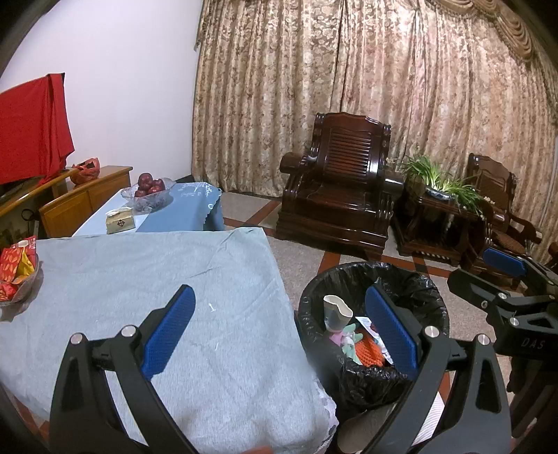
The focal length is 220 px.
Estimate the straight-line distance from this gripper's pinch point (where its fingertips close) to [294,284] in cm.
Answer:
110.7

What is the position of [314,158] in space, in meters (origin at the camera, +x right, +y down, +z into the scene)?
(0.295, -0.628, 1.825)

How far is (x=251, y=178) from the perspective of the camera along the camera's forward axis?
7.908 ft

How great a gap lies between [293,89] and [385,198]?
145.9cm

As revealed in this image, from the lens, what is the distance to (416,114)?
1.478 meters

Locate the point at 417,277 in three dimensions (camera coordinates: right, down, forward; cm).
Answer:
(34.5, 12.0, 45.2)

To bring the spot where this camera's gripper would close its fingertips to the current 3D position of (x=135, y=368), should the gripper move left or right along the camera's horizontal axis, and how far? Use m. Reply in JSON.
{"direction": "left", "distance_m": 0.046}

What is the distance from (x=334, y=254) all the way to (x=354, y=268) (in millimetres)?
993

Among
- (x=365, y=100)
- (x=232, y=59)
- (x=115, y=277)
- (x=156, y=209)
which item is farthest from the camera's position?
(x=232, y=59)

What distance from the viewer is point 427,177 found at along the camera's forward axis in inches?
54.82

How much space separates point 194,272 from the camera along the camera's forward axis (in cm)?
49.7

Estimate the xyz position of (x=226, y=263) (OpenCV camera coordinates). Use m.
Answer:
(-0.140, 0.088, 0.537)

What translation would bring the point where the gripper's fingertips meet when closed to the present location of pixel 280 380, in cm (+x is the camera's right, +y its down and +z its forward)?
(0.0, 19.9, 14.3)

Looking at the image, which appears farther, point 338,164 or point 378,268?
point 338,164

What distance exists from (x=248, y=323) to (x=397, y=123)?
2063mm

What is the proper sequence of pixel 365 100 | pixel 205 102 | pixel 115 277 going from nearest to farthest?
pixel 115 277 < pixel 365 100 < pixel 205 102

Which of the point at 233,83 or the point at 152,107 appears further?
the point at 233,83

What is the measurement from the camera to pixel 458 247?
4.458 feet

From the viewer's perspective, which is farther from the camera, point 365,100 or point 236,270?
point 365,100

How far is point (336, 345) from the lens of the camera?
314 millimetres

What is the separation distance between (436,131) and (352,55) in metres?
1.070

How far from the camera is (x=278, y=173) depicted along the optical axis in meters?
2.303

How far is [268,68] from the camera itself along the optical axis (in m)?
1.806

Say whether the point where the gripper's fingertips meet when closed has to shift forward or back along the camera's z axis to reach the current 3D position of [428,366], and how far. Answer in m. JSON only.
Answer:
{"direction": "back", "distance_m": 0.084}

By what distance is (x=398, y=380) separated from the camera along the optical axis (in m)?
0.236

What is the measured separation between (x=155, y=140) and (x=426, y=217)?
289.9 cm

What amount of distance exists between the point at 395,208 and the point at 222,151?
1.980 meters
